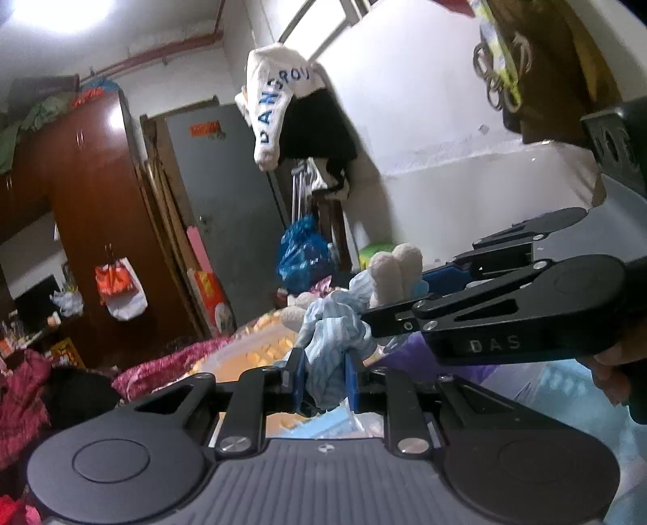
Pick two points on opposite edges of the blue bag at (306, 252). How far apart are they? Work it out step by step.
Physical size ≈ 30.2 cm
Opposite edges: (277, 268), (326, 242)
Apparent size = sqrt((326 - 277)^2 + (268 - 242)^2) = 55 px
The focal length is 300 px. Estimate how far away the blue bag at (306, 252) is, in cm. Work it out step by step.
Distance from the camera = focal length * physical size / apparent size = 300 * 30.2 / 55 = 164.7 cm
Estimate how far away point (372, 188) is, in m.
1.316
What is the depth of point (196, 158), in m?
2.252
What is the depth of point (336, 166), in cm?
131.6
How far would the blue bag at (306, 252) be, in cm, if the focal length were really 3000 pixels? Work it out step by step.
Distance from the camera = focal length * physical size / apparent size = 3000 * 30.2 / 55 = 1647.3 cm
